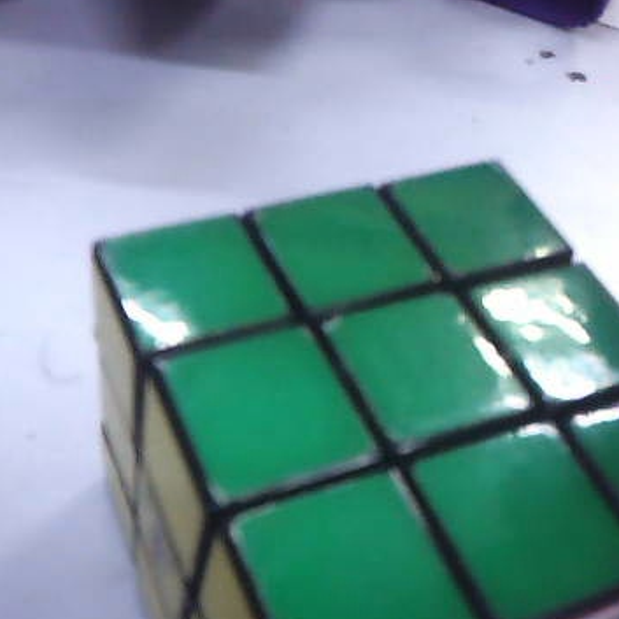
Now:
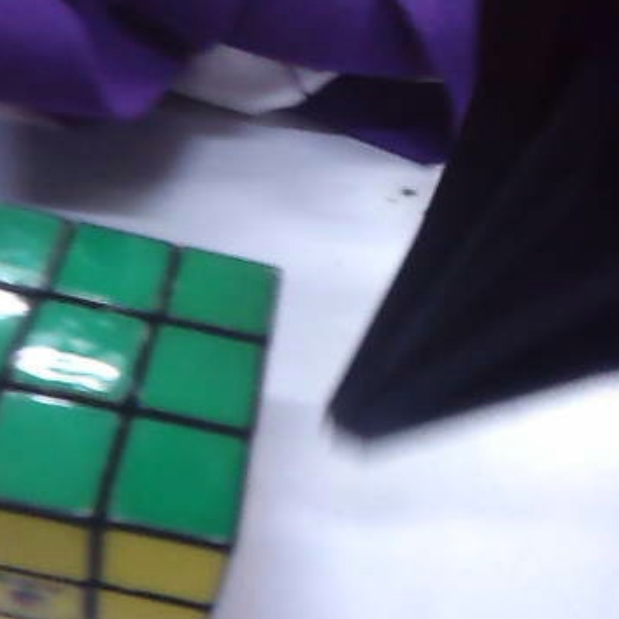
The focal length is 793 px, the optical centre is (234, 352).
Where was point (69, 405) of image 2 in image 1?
moved
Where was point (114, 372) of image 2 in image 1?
moved
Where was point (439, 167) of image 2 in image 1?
[577, 28]
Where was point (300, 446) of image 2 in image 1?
hidden
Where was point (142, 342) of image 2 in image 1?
moved
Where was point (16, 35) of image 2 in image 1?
out of view
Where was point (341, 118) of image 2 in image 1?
out of view
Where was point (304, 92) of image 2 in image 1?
out of view
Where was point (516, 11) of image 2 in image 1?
out of view
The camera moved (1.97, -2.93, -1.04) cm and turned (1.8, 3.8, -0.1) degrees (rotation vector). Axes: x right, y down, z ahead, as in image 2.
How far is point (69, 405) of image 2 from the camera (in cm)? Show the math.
Same point in image 1: it moved, so can't triangulate
Depth by eye ≈ 11.4 cm
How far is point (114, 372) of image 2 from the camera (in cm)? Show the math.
Same point in image 1: it moved, so can't triangulate
Depth by eye ≈ 11.8 cm
